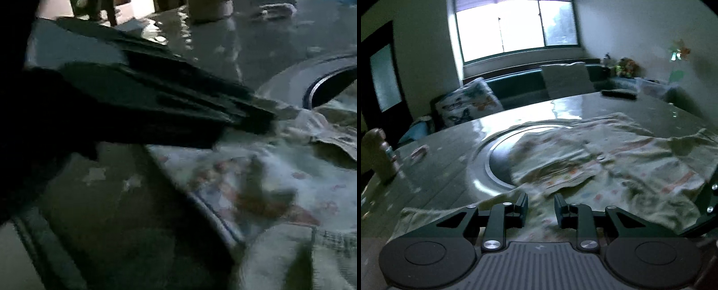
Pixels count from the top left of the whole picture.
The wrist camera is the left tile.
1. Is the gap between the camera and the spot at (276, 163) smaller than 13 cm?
No
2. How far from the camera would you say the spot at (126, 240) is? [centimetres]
About 25.6 cm
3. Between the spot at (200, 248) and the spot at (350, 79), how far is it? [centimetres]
About 28.8 cm
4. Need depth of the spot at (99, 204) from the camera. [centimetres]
About 29.6 cm
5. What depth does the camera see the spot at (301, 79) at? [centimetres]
About 42.4 cm
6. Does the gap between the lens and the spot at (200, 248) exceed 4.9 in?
Yes
